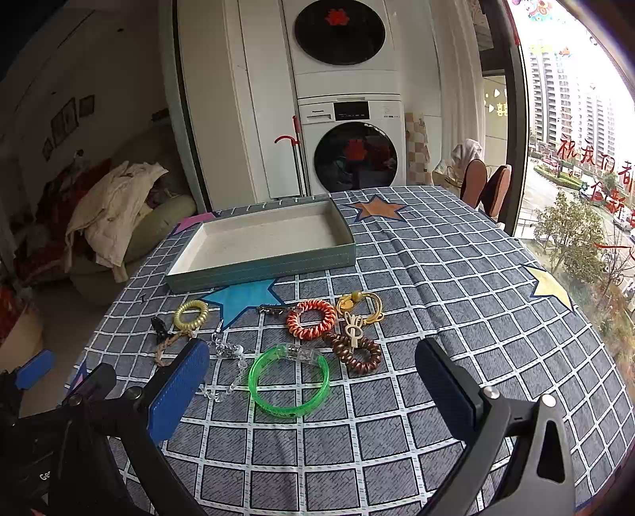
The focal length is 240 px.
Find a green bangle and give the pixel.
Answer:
(289, 381)

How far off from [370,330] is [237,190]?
44.90 inches

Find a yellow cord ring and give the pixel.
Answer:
(361, 305)

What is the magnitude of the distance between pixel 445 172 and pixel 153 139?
1812mm

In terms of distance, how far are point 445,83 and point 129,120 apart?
2.578m

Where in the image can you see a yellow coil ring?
(191, 314)

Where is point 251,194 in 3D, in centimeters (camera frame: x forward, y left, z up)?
(119.5, 30.8, 39.7)

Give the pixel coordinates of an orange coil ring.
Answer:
[312, 319]

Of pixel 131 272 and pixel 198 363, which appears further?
pixel 131 272

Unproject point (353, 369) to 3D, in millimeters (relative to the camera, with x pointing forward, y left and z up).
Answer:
(206, -38, -89)

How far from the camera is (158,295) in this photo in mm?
352

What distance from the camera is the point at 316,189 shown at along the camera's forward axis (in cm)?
143.0

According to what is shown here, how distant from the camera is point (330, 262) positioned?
342 millimetres

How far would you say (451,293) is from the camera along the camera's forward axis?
0.272m

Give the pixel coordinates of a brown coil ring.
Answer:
(357, 353)

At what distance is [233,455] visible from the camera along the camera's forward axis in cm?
15.1

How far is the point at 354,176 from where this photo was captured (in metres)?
1.371

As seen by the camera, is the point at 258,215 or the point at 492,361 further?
the point at 258,215

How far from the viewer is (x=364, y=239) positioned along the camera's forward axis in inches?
16.03

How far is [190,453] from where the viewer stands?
14.9 centimetres

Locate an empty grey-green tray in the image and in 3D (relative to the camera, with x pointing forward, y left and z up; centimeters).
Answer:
[261,263], at (33.1, 6.8, 1.0)

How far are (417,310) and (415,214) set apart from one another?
28.7 centimetres

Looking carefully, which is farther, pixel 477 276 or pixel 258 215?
pixel 258 215
